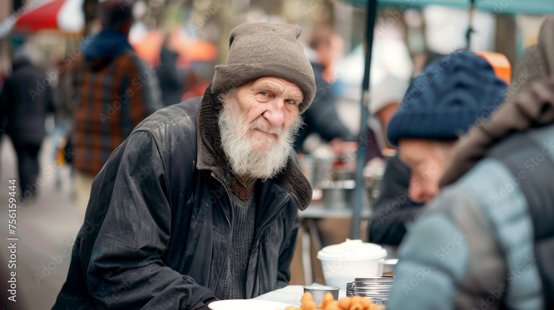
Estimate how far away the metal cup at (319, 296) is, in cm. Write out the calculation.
Edge pixels: (303, 292), (338, 297)
Real size: about 14.0 cm
Size in the image = sqrt((338 - 303)^2 + (297 - 292)^2) = 35 px
Focal length: about 520 px
Distance from the camera = focal length * real size / size in the image = 520 * 14.0 / 35 = 208.0 cm
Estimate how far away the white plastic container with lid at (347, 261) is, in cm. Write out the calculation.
Edge pixels: (323, 275), (386, 251)
Real size: about 30.9 cm
Size in the image = sqrt((386 - 323)^2 + (275 - 251)^2) = 67 px
Distance from the camera = focal length * real size / size in the image = 520 * 30.9 / 67 = 239.8 cm
